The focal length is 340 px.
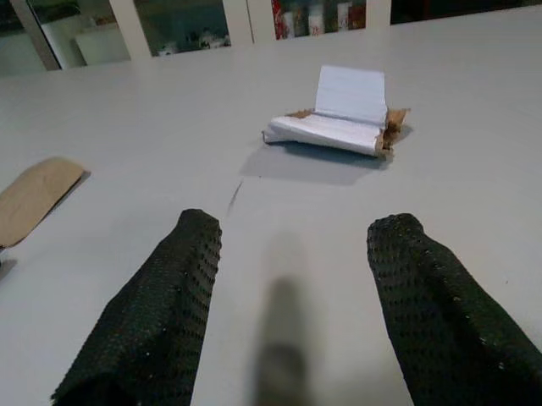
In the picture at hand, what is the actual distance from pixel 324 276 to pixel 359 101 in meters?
0.14

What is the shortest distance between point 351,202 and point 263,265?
0.07m

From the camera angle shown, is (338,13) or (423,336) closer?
(423,336)

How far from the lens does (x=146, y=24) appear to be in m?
0.90

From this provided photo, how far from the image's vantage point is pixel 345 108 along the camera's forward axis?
245mm

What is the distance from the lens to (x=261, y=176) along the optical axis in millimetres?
241

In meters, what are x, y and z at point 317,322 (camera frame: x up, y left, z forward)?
(-0.050, -0.019, 0.138)

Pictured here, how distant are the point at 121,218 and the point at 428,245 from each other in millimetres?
197

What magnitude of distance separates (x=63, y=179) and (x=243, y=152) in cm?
14.1

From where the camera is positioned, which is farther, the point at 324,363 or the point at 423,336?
the point at 324,363

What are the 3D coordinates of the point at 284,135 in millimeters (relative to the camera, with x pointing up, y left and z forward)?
(46, -11, 246)

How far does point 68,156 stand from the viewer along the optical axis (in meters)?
0.32

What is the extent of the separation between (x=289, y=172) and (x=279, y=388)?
14.9cm

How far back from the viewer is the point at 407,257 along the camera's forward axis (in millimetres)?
79

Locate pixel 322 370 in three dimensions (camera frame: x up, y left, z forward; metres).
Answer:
(-0.061, -0.019, 0.121)

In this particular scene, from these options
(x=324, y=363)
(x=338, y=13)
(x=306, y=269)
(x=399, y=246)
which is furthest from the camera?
(x=338, y=13)

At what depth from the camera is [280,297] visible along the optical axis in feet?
0.50

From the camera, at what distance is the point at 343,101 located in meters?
0.25

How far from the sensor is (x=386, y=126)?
0.806 ft

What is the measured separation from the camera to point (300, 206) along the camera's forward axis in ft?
0.68

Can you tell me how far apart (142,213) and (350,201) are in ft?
0.43

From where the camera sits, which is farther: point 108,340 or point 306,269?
point 306,269

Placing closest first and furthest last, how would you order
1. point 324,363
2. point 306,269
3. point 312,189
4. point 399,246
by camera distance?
point 399,246
point 324,363
point 306,269
point 312,189
